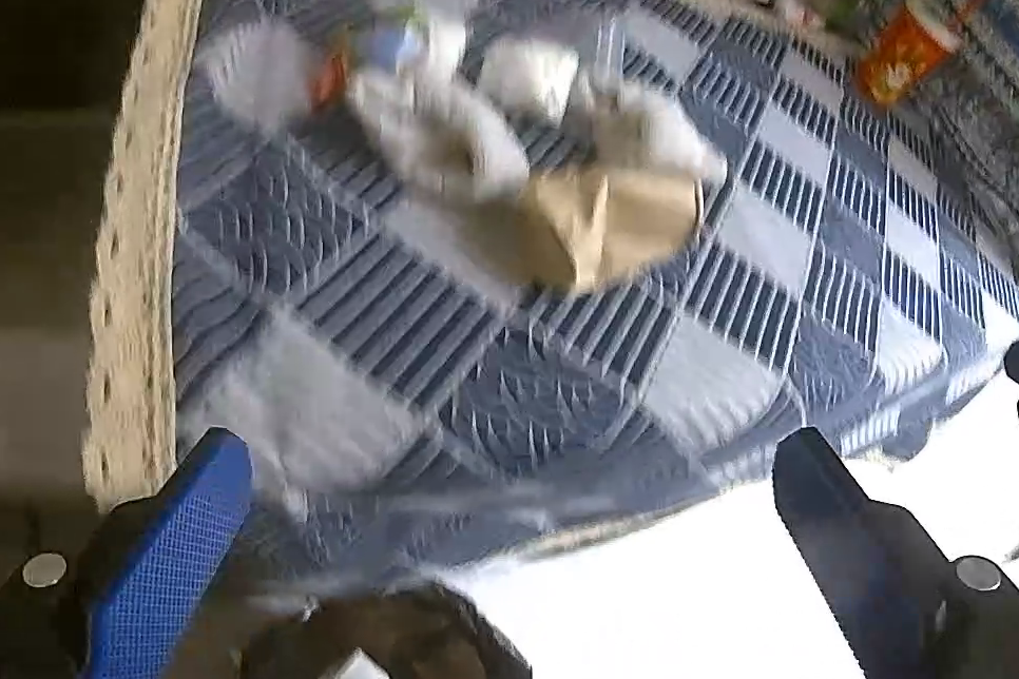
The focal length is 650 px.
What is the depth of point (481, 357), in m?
0.287
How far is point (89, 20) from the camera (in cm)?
40.9
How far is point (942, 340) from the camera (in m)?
0.454
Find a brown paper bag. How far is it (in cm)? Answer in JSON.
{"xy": [598, 224], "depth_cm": 30.4}
